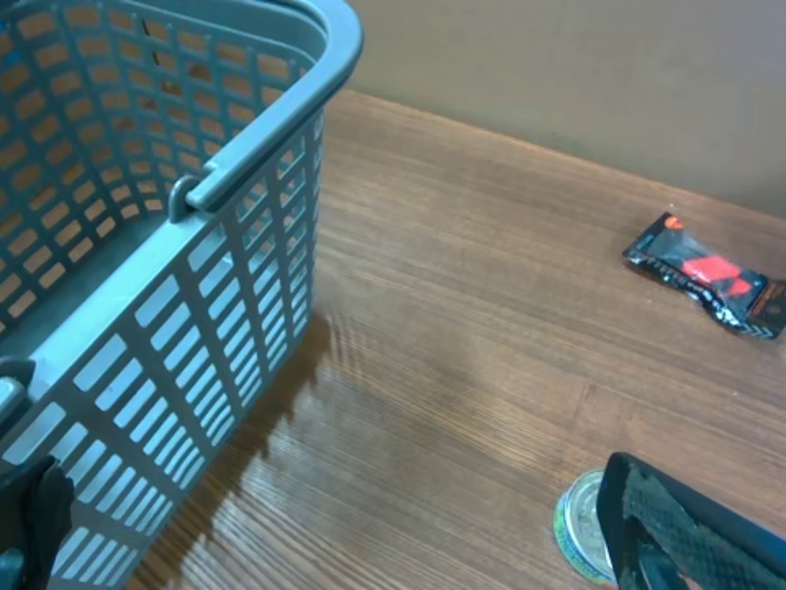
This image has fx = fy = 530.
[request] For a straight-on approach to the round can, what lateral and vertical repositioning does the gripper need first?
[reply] right by 0.166 m and down by 0.227 m
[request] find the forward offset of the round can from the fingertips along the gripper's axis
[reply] 0.186 m
